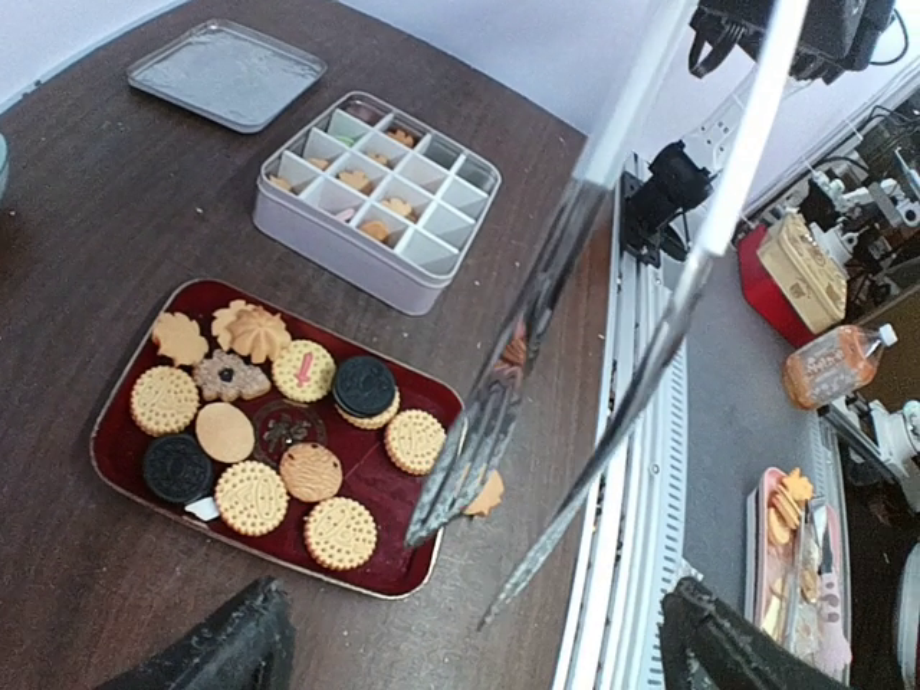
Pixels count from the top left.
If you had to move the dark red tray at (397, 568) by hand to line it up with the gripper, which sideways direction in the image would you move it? right
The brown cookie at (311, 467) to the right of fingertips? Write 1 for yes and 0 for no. 0
